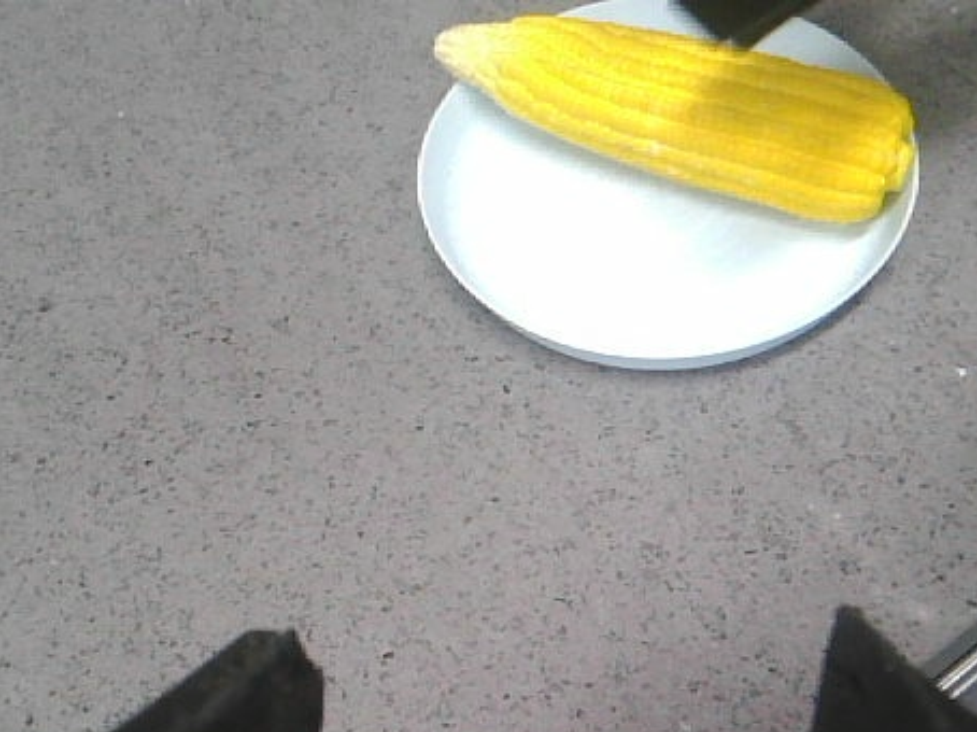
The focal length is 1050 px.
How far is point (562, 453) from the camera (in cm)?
35.6
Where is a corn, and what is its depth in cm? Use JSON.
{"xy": [795, 138], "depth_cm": 36.5}
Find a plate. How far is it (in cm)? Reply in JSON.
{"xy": [614, 263], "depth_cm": 39.1}
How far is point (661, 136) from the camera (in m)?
0.380
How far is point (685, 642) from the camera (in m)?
0.320
